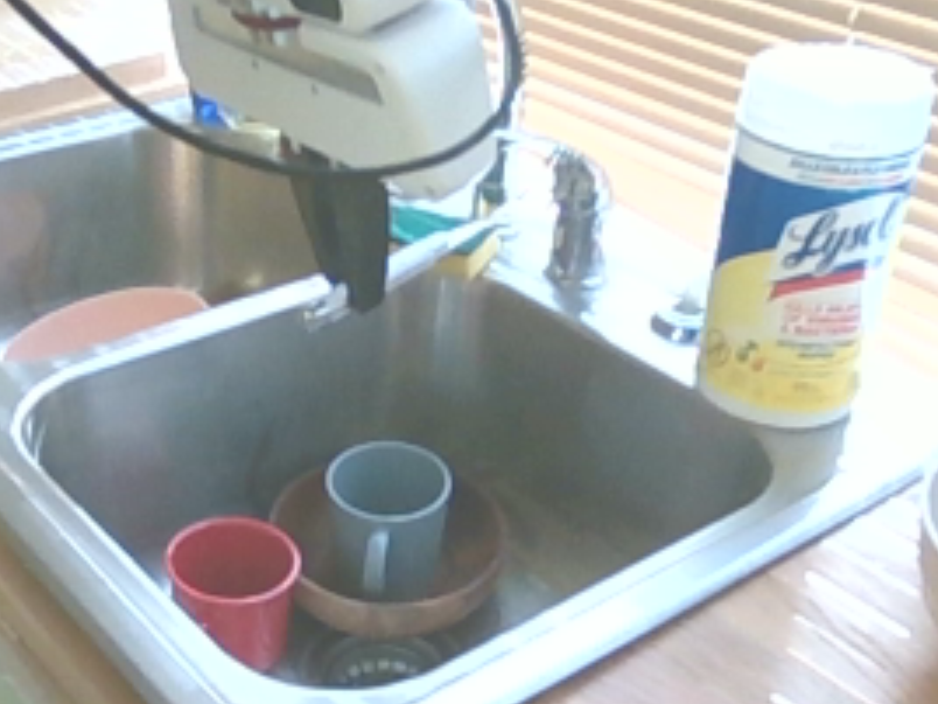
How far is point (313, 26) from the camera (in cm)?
55.7
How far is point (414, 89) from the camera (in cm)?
53.9
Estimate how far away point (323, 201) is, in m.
0.667
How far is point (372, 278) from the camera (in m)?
0.690
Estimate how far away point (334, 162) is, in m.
0.639
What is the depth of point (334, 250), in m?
0.686
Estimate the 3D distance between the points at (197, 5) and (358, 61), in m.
0.125
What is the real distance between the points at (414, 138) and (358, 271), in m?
0.131
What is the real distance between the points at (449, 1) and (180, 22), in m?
0.177
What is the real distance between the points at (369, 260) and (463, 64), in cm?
14.7
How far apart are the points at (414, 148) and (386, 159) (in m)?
0.027
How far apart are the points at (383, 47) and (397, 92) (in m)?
0.018
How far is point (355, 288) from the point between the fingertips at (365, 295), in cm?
1.9
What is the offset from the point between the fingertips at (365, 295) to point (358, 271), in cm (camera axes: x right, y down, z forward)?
-0.4, -0.8, -3.0
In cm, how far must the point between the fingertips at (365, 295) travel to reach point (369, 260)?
3.2
